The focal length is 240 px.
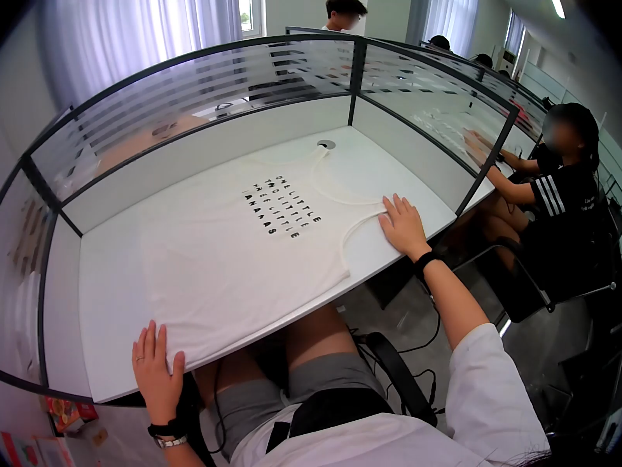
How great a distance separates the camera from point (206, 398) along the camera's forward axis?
43.1 centimetres

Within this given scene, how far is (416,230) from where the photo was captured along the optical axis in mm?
499

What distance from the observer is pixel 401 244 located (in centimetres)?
46.8

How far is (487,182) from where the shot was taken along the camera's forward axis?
0.706 meters

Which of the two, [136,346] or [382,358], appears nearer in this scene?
[136,346]

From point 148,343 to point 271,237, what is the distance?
33.0 cm

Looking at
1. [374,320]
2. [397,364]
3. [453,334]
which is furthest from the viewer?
[374,320]

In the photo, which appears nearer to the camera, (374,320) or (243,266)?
(243,266)

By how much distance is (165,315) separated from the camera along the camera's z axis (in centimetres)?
37.9

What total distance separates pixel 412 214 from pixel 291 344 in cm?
44.3

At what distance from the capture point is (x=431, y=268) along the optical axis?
1.296 feet

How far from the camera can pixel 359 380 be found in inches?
18.68

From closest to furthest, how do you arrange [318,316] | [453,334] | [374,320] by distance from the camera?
1. [453,334]
2. [318,316]
3. [374,320]

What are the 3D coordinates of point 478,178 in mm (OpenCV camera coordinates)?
(416, -145, 477)

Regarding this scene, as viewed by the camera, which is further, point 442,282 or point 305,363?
point 305,363

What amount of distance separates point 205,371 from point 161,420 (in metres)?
0.212

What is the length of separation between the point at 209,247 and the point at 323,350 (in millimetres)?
362

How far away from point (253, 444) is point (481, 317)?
48.3 cm

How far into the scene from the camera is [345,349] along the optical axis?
21.45 inches

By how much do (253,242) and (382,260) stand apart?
27.0 centimetres

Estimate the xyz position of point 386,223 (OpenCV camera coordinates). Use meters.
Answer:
(0.168, -0.024, 0.515)

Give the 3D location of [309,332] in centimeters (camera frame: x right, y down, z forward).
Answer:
(-0.3, 25.1, 57.2)

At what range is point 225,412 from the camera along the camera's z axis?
395mm
